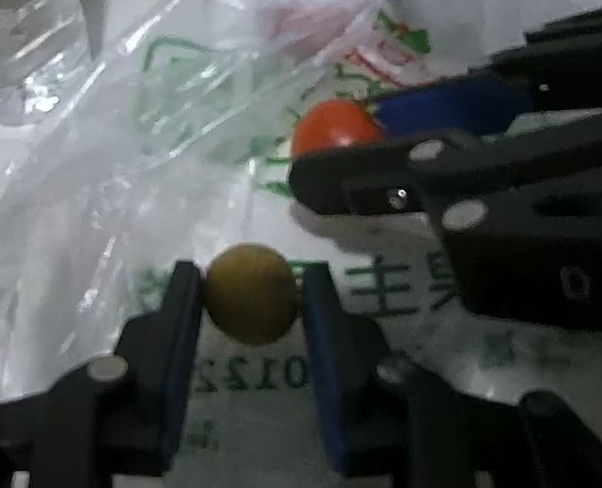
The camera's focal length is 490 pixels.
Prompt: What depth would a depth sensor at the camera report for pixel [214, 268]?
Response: about 118 mm

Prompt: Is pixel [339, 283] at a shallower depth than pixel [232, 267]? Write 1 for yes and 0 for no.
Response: 0

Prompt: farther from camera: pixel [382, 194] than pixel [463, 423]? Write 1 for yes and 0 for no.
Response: 1

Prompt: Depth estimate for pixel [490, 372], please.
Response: about 138 mm

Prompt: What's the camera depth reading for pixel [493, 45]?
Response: about 175 mm

